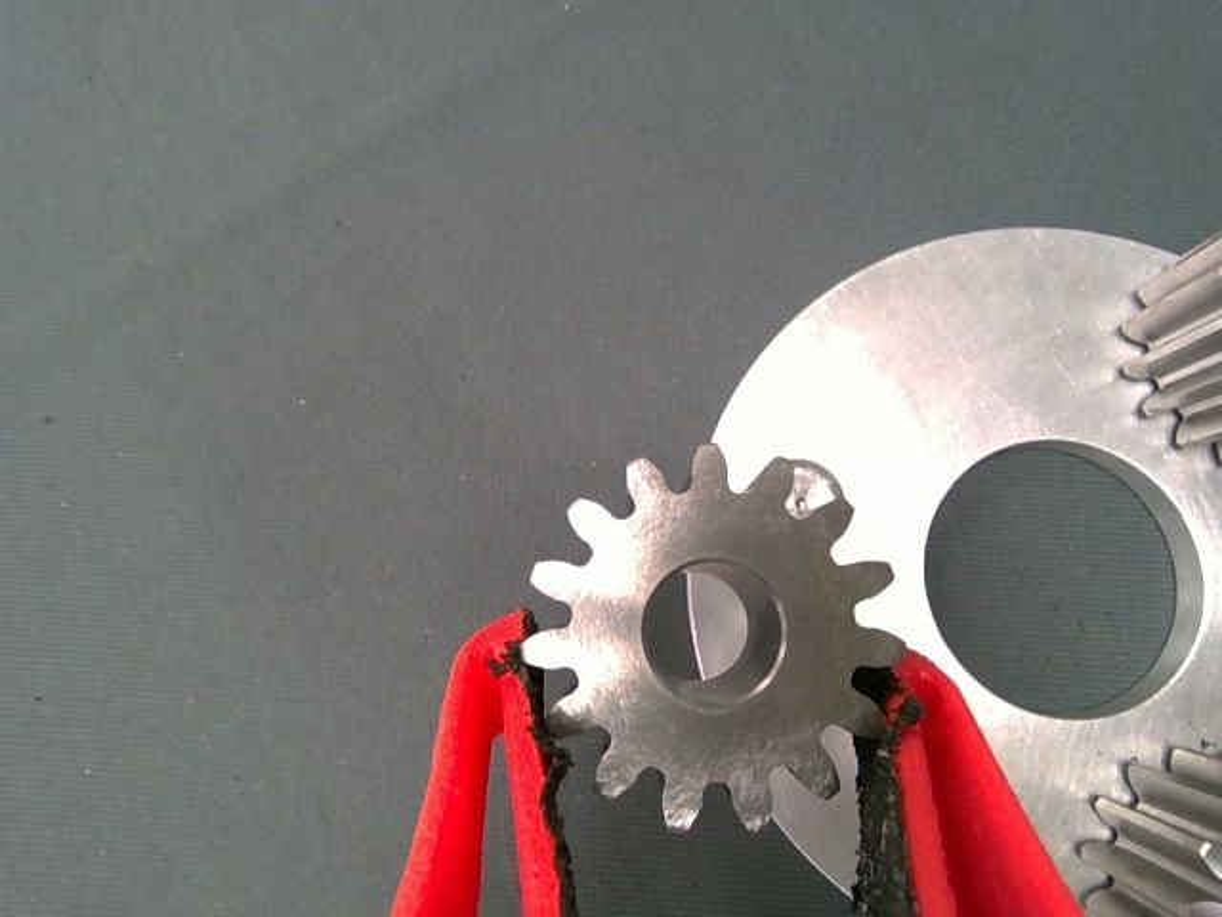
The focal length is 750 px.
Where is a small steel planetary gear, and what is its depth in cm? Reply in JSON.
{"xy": [753, 721], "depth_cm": 7.7}
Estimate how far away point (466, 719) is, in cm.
7.7
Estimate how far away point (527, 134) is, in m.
0.156
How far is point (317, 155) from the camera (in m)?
0.158
